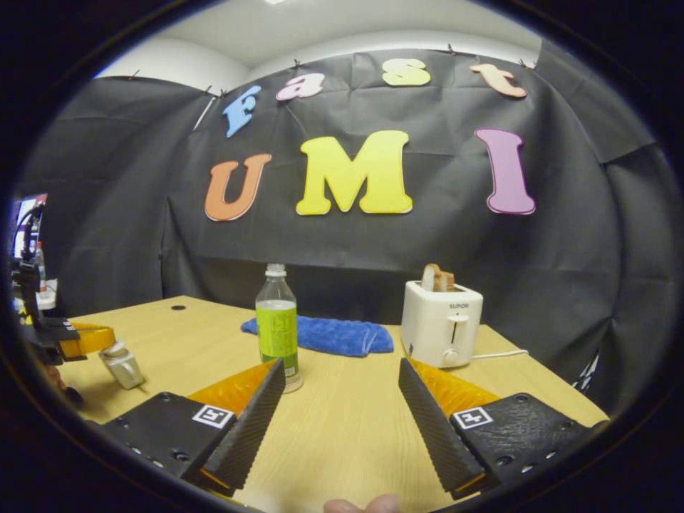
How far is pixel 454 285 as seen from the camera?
1.408 feet

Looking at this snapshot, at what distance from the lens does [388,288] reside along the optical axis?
60.8cm

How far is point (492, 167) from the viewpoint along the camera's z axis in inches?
19.13

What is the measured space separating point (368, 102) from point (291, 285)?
0.804 m

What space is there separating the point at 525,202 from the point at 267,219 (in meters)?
0.797

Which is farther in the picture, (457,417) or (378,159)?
(378,159)

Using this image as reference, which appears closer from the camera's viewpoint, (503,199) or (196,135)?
(503,199)

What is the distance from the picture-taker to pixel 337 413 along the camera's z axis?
0.245m

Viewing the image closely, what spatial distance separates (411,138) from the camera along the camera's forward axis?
0.598 meters

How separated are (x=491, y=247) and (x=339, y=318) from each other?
494 mm

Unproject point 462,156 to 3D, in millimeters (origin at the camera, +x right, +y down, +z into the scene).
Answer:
(343, -330, 532)

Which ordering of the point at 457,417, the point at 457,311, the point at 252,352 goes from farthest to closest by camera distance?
1. the point at 252,352
2. the point at 457,311
3. the point at 457,417

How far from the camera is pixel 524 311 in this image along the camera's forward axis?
46.6 centimetres

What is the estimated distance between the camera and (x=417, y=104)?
60.5 cm

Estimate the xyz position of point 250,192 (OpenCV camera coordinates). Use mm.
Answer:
(-344, -273, 779)

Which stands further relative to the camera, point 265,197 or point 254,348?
point 265,197

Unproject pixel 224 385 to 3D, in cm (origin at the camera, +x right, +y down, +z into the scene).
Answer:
(-6.4, 7.7, 9.2)

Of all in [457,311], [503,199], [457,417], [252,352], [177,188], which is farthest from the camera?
[177,188]

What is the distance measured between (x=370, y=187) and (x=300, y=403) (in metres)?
0.615

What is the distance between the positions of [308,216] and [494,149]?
0.618m

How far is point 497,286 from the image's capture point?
0.507m

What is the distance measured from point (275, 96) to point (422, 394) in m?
1.294

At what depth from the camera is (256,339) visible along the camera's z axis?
48.3cm
